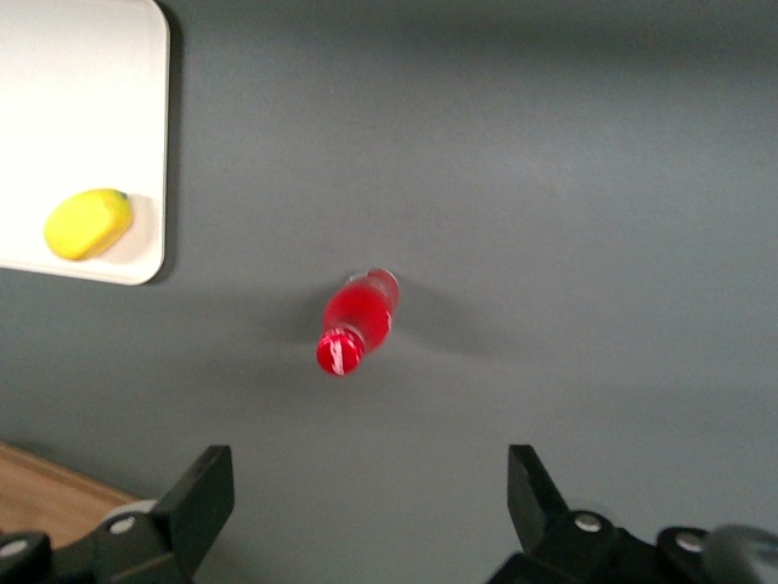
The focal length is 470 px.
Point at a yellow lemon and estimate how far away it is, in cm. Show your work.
Position in the image: (90, 219)
Endpoints: (77, 195), (100, 253)
Size in pixels = sqrt((100 - 77)^2 + (253 - 195)^2) = 62 px
True size ≈ 5.3 cm
Distance from the camera = focal length * true size / size in pixels = 470 * 5.3 / 62 = 40.2 cm
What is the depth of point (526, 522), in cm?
11.5
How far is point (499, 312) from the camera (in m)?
0.454
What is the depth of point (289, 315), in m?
0.462
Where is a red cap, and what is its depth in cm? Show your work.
Position in the image: (342, 347)
Endpoints: (317, 352), (364, 352)
Size in pixels = 364 - 317 = 47 px
True size ≈ 2.7 cm
Distance from the camera = focal length * true size / size in pixels = 470 * 2.7 / 47 = 27.0 cm
